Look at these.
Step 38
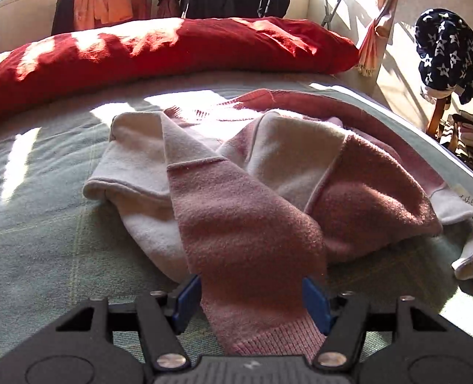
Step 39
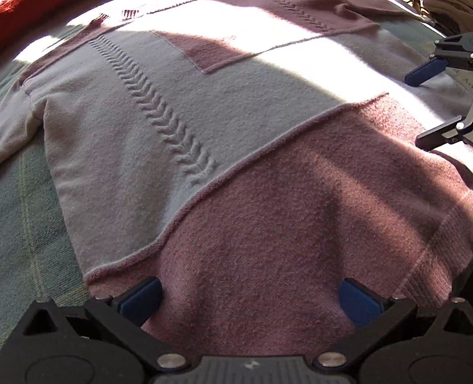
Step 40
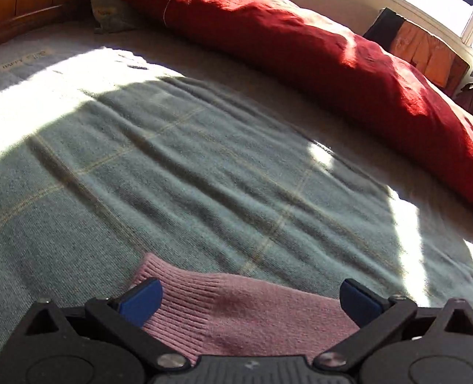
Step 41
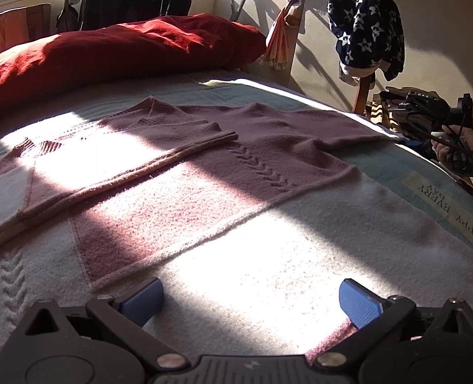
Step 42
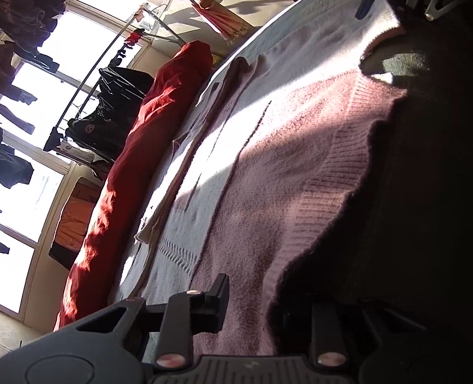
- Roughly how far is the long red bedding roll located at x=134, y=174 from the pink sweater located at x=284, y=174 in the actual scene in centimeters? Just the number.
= 72.8
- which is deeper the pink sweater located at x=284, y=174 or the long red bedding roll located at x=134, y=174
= long red bedding roll
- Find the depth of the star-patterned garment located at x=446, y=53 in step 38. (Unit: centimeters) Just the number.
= 71.1
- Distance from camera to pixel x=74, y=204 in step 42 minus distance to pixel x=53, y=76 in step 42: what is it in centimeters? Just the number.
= -42.8
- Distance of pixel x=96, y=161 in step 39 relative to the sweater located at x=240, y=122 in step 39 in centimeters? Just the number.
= 11.0
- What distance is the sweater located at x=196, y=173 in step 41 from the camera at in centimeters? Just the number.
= 24.1
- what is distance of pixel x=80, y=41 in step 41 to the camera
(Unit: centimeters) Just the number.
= 48.9
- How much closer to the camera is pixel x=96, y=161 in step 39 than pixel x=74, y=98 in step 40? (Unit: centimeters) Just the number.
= 11.0
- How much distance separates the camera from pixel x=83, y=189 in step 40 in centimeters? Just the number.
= 19.8
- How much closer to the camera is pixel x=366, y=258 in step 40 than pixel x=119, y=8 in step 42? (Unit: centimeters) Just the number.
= 205.6
